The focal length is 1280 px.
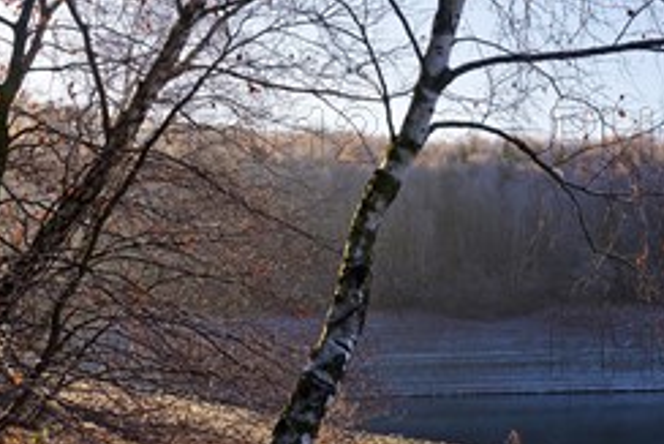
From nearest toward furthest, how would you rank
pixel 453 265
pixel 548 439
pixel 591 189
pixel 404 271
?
pixel 591 189
pixel 548 439
pixel 404 271
pixel 453 265

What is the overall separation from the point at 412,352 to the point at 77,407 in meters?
37.7

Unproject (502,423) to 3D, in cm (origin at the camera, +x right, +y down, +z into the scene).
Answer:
(469, 557, 3566)

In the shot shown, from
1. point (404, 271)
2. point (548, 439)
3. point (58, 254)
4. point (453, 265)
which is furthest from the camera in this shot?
point (453, 265)

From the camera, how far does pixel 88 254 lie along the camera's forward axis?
8.29 metres

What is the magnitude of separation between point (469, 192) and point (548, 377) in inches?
475

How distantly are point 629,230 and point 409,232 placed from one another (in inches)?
1580

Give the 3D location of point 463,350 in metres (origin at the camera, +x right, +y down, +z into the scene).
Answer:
(4.78, 4.65, 46.82)

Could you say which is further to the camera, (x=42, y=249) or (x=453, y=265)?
(x=453, y=265)

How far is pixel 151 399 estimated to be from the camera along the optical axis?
8.94 m

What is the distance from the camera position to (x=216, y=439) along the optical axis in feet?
42.3

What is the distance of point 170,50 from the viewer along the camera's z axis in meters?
9.14

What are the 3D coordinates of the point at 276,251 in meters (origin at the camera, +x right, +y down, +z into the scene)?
(-0.41, 0.22, 9.31)

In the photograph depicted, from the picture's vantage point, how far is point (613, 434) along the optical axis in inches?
1376

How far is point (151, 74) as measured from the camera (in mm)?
9181

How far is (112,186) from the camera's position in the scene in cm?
914

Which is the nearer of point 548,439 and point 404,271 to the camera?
point 548,439

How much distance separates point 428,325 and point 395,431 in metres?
16.0

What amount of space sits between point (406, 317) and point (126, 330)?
3988cm

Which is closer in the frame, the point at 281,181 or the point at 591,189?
the point at 591,189

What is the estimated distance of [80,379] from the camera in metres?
8.45

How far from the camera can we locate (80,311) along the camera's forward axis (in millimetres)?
8522

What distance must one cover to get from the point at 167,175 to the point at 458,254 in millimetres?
40885
